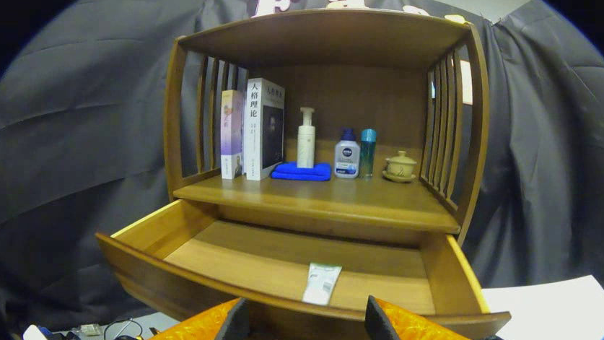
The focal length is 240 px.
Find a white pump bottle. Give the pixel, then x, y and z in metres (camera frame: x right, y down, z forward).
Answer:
(307, 137), at (0.012, -0.094, 0.591)

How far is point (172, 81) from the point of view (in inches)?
15.71

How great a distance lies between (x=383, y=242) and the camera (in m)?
0.45

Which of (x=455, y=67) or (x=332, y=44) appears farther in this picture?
(x=332, y=44)

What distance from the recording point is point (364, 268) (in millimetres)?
366

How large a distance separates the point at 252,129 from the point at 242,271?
340 millimetres

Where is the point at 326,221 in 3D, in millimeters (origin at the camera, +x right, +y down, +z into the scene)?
(51, 121, 476)

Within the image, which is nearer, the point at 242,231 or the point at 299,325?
the point at 299,325

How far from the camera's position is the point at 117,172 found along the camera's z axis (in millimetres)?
750

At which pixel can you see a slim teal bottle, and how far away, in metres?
(368, 153), 0.566 metres

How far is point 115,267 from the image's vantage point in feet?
0.79

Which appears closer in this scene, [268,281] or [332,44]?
[268,281]

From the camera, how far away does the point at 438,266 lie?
0.956 ft

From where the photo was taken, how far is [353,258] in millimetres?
402

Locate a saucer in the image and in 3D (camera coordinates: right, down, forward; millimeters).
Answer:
(399,179), at (240, 20, 551)

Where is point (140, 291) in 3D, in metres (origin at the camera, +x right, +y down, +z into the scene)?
(-0.236, 0.181, 0.233)

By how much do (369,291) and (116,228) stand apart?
3.178ft

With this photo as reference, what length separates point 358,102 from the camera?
0.64 meters

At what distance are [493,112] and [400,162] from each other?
75.0 cm

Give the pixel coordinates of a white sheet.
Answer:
(548, 319)

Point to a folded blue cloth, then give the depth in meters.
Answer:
(300, 172), 0.547 meters

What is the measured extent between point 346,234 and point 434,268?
20.6 cm

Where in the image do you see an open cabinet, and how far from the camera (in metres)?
(328, 35), 0.427 metres
